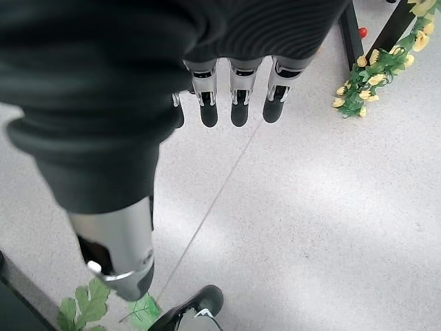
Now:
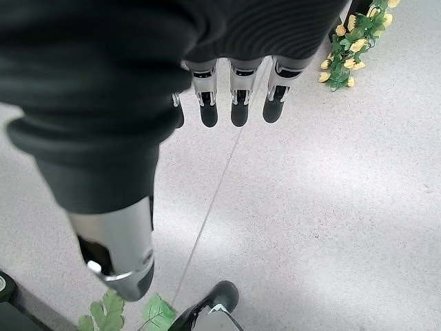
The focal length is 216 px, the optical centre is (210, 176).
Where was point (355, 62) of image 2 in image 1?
[370, 94]
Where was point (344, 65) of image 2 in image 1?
[359, 95]
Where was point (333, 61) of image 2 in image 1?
[349, 88]
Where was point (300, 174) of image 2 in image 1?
[300, 193]
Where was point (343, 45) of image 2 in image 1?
[362, 76]
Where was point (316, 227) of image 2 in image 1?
[308, 248]
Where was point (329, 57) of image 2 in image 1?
[346, 84]
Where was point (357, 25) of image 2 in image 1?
[379, 60]
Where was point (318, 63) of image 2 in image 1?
[334, 88]
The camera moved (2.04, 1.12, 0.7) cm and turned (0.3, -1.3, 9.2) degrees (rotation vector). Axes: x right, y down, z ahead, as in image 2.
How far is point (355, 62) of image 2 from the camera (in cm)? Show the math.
In image 1: (370, 94)
Lens distortion: small
With the camera's turn undone = (370, 94) rotated by (-0.3, 1.3, -9.2) degrees = (362, 69)
Shift in x = 362 - 355 = 7 px, too small to triangulate
Depth by eye ≈ 46.4 cm
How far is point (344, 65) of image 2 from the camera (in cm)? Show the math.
In image 1: (359, 95)
Lens distortion: small
With the camera's turn undone = (359, 95) rotated by (-0.3, 1.3, -9.2) degrees = (351, 72)
Shift in x = 351 - 344 = 7 px, too small to triangulate
Depth by eye ≈ 47.1 cm
